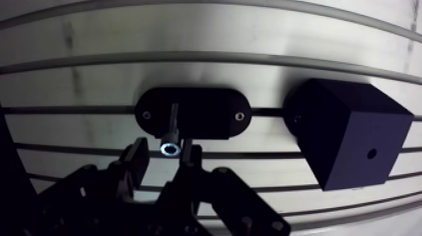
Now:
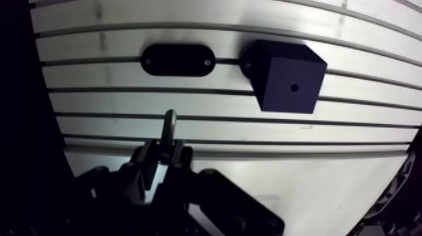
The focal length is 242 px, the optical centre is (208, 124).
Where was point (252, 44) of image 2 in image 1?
[303, 85]
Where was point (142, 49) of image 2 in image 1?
[137, 94]
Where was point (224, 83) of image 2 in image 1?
[260, 143]
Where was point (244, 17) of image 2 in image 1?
[291, 45]
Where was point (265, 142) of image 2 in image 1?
[306, 211]
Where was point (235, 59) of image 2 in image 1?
[278, 108]
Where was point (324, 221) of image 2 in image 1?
out of view
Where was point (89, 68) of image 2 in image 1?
[63, 120]
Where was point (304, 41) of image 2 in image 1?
[368, 78]
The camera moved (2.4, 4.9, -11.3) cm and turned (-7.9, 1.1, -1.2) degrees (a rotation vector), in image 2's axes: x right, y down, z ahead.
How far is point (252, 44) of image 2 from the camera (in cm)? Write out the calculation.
In image 1: (303, 85)
Lens distortion: too large to triangulate
Estimated depth ~ 31.8 cm
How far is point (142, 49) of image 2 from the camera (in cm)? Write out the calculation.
In image 1: (137, 94)
Lens distortion: too large to triangulate
Estimated depth ~ 31.8 cm
